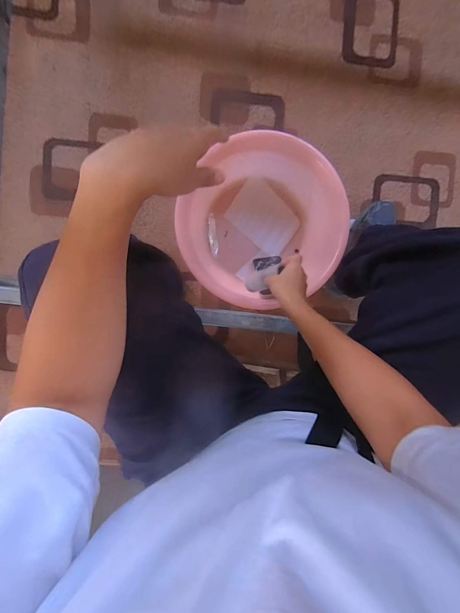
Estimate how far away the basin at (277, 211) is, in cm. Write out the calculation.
Edges: (261, 130), (261, 310)
Real size ≈ 41.4 cm
Size in the image = 310 − 130 = 180 px
Focal length ≈ 300 px
Distance = focal length × real size ÷ size in the image = 300 × 41.4 ÷ 180 = 69.0 cm
